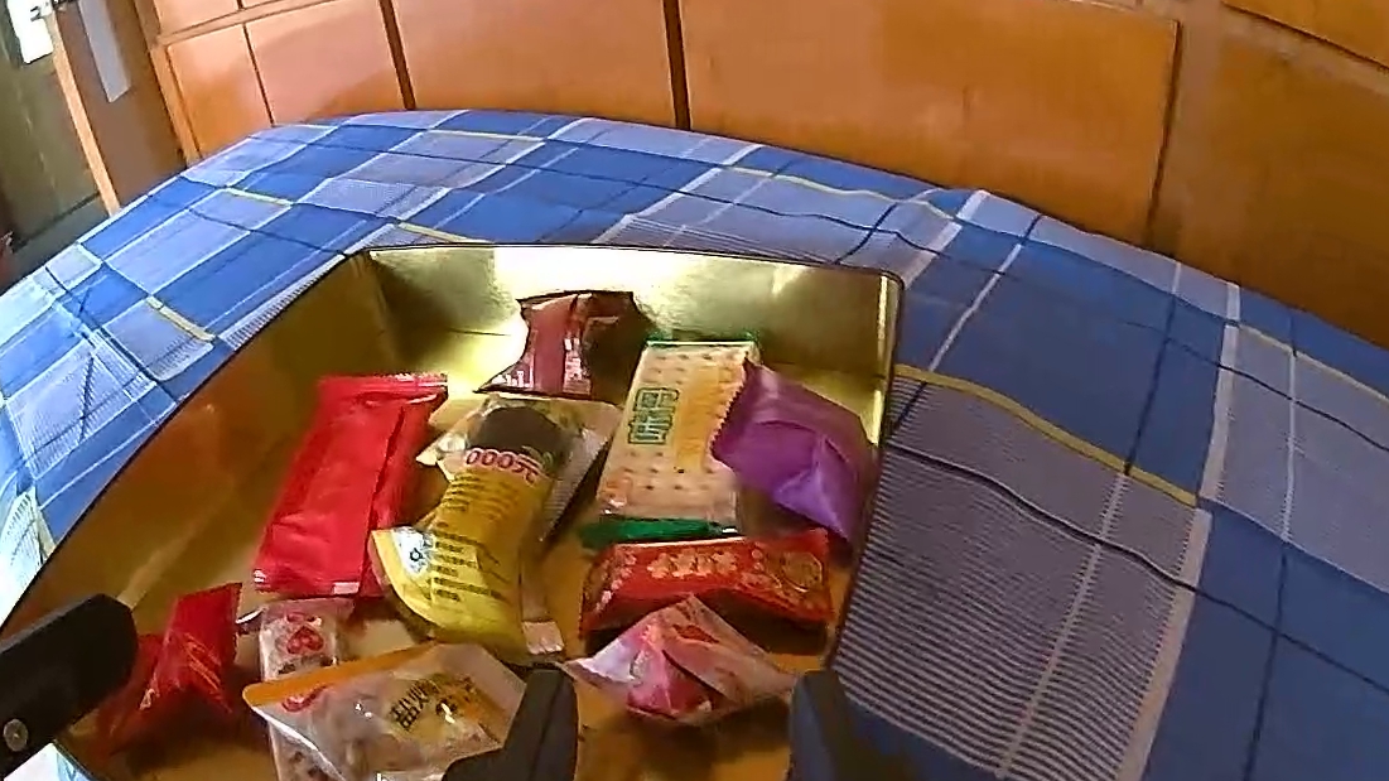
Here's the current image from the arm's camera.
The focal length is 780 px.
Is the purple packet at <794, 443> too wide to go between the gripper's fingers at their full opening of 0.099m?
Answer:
No.
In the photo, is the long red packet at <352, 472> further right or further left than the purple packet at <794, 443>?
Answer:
Left.
